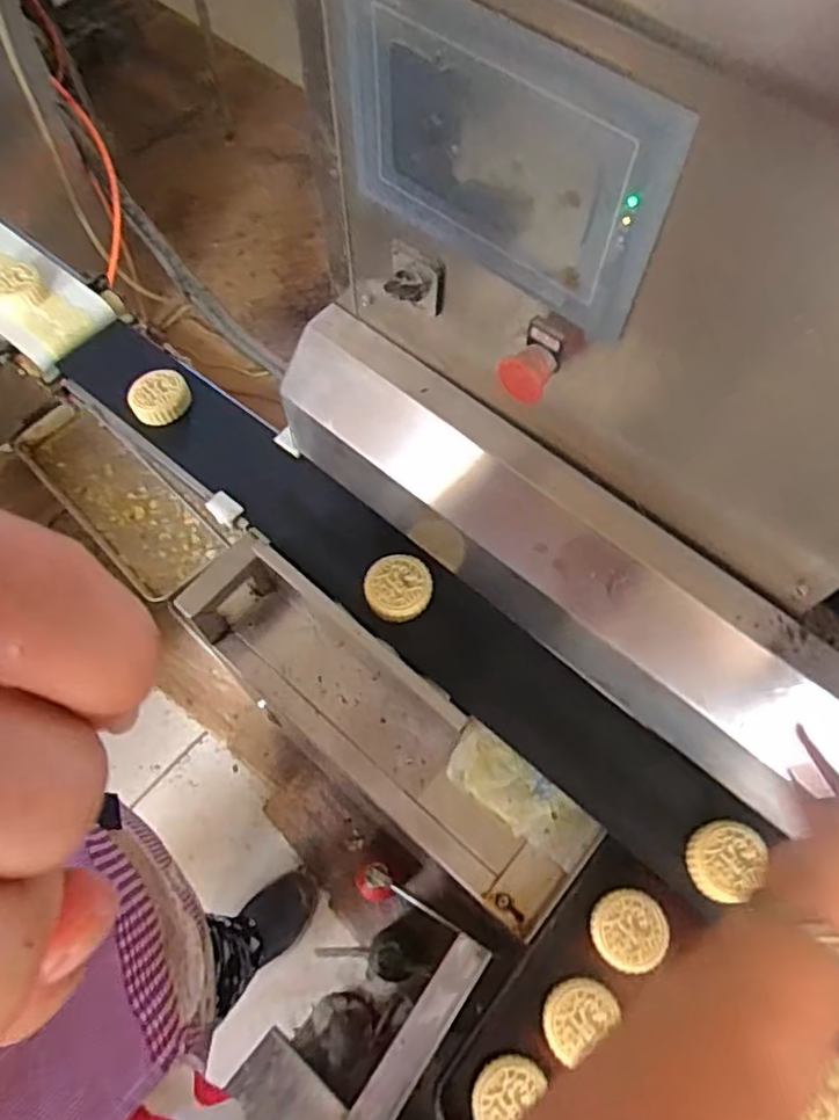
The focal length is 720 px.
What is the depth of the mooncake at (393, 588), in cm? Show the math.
Edge pixels: (362, 588), (433, 588)
True size ≈ 7.7 cm
Size in the image = 433 - 362 = 71 px
Depth = focal length × true size / size in the image = 720 × 7.7 / 71 = 78.1 cm
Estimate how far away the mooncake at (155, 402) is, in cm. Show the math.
Edge pixels: (125, 399), (192, 399)
True size ≈ 8.3 cm
Size in the image = 192 - 125 = 67 px
Depth = focal length × true size / size in the image = 720 × 8.3 / 67 = 89.2 cm
